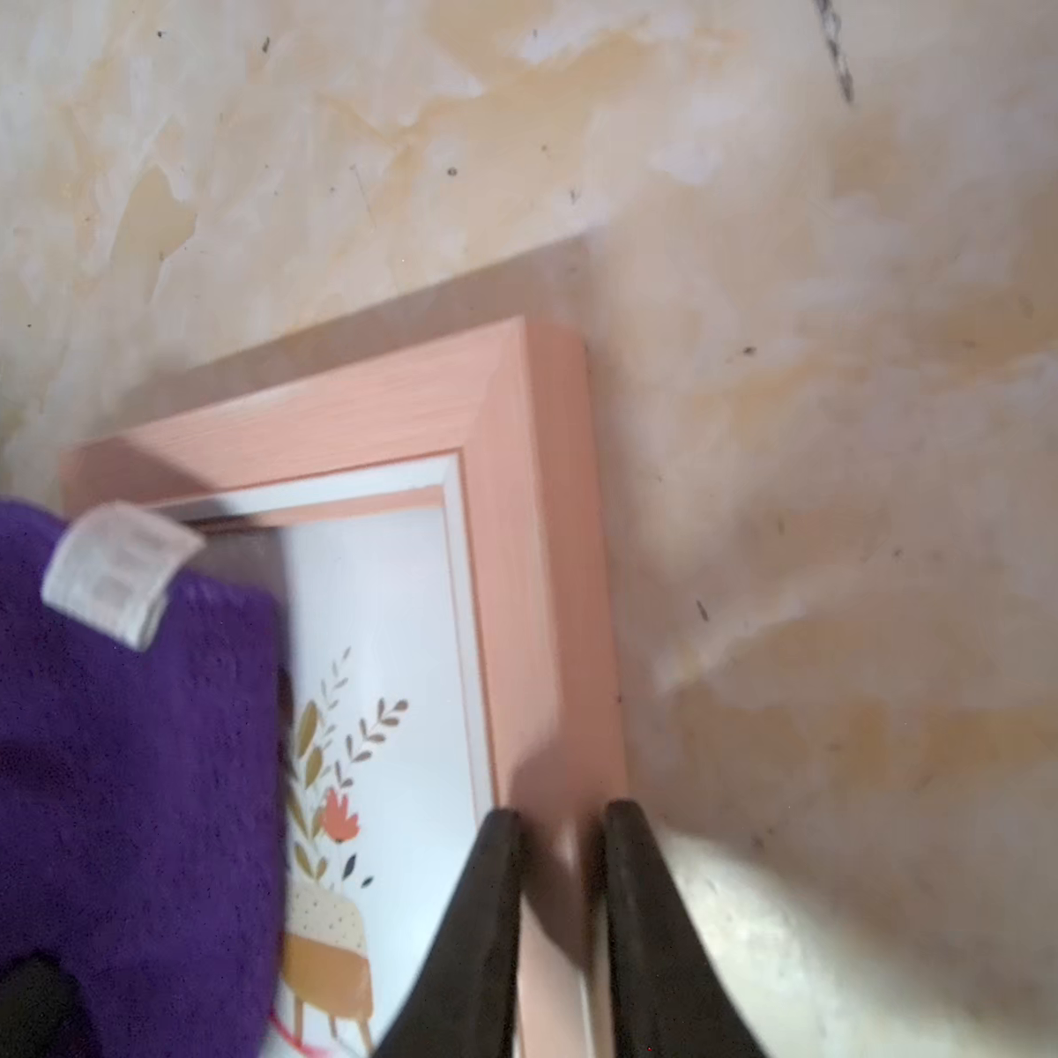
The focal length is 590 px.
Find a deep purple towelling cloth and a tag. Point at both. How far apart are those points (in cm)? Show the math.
Deep purple towelling cloth: at (9, 791), depth ≈ 12.8 cm
Tag: at (121, 553), depth ≈ 12.4 cm
Gap across the image ≈ 5.6 cm
Depth gap = 12.8 - 12.4 = 0.4 cm
Distance = √(gap across the image² + depth gap²) = √(5.6² + 0.4²) = 5.6 cm
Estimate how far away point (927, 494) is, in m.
0.084
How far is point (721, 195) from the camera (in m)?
0.095
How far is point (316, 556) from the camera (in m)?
0.129
